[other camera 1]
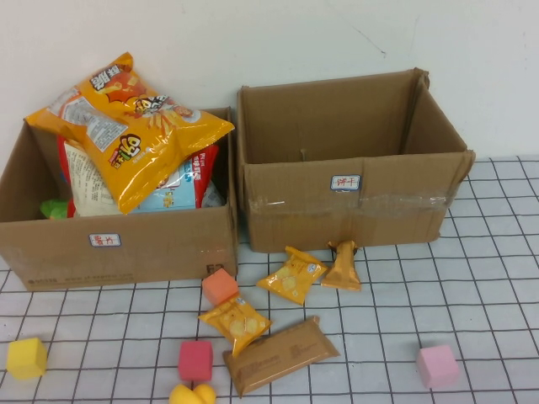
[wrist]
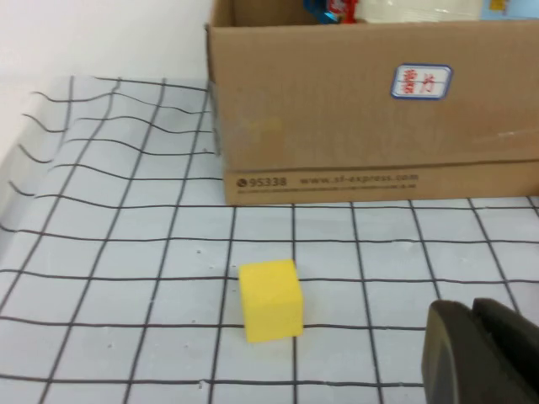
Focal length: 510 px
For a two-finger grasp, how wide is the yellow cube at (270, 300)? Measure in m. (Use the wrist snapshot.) 0.037 metres
